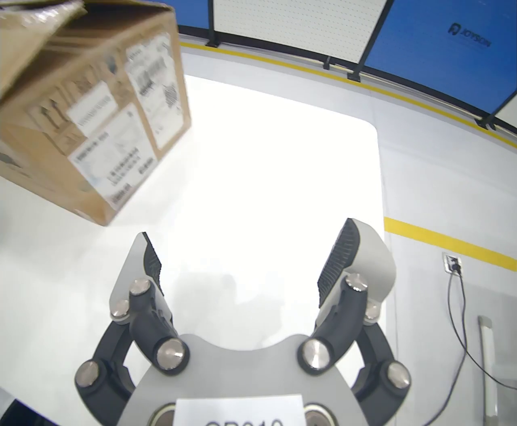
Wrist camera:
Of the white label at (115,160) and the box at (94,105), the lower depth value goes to the box.
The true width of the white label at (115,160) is 9 cm.
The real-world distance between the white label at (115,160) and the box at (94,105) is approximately 7 cm.
